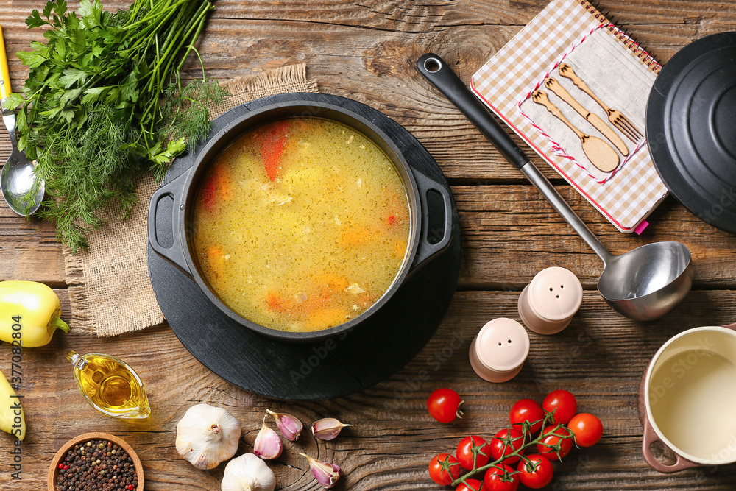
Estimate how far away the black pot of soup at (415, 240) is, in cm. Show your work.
Endpoints: (215, 121), (403, 287)
Actual span ≈ 23.2 cm
Span in pixels = √((403 - 215)² + (287 - 121)²) = 251 px
Focal length ≈ 1160 px
Depth = focal length × actual span / span in pixels = 1160 × 23.2 / 251 = 107.2 cm
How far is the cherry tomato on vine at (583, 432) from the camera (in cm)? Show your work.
Endpoints: (567, 428), (603, 428)
Actual span ≈ 3.4 cm
Span in pixels = 603 - 567 = 36 px
Depth = focal length × actual span / span in pixels = 1160 × 3.4 / 36 = 109.6 cm
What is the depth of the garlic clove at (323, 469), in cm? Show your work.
Endpoints: (300, 454), (340, 468)
Actual span ≈ 4.2 cm
Span in pixels = √((340 - 300)² + (468 - 454)²) = 42 px
Depth = focal length × actual span / span in pixels = 1160 × 4.2 / 42 = 116.0 cm
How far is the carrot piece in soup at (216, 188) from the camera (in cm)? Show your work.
Endpoints: (217, 164), (215, 211)
Actual span ≈ 4.4 cm
Span in pixels = √((217 - 215)² + (211 - 164)²) = 47 px
Depth = focal length × actual span / span in pixels = 1160 × 4.4 / 47 = 108.6 cm
